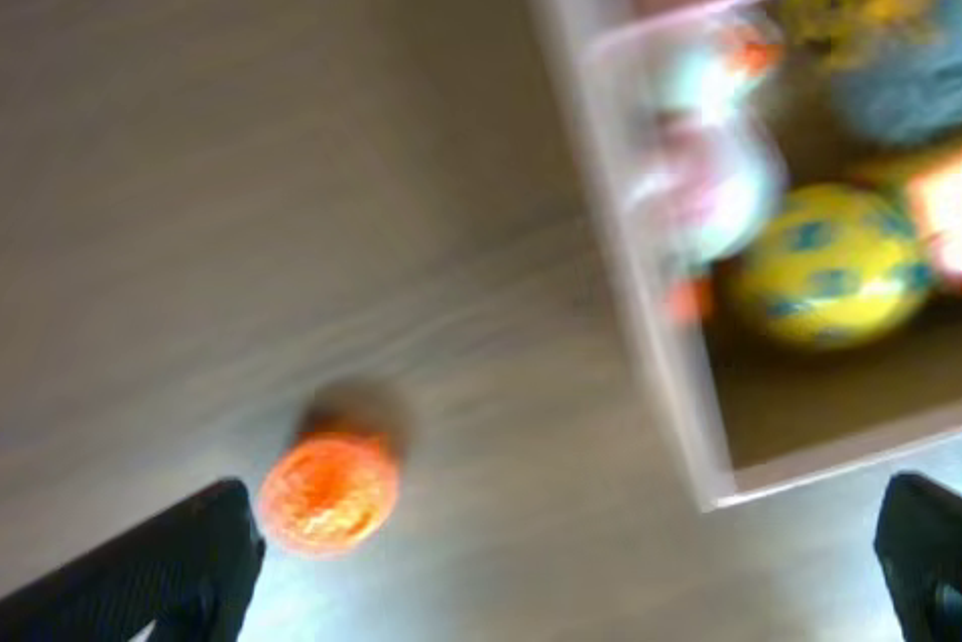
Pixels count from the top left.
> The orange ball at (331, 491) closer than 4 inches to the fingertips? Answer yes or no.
no
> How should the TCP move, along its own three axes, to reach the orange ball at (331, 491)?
4.1 inches to the left, then 5.2 inches down, then 5.5 inches forward
